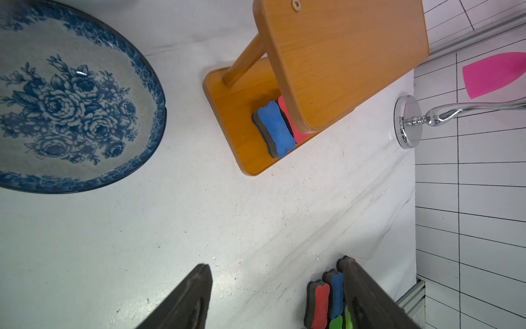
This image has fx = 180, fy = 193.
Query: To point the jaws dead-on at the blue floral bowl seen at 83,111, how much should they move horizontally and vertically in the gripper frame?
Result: Left by 16.6cm and up by 5.5cm.
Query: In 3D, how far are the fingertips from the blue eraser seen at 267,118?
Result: Approximately 18.5cm.
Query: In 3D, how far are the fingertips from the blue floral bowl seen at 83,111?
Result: Approximately 20.2cm.
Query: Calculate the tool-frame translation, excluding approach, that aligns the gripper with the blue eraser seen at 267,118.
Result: Left by 0.6cm and up by 2.9cm.
